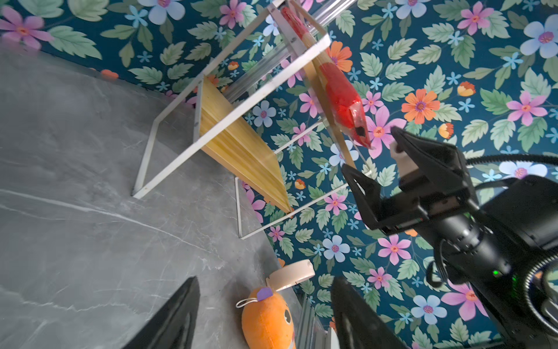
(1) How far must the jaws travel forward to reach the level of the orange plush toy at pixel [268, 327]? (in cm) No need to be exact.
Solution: 13
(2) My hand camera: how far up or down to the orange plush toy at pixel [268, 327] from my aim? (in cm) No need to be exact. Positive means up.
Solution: -29
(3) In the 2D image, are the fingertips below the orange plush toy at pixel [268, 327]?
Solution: no
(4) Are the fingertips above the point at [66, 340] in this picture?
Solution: yes
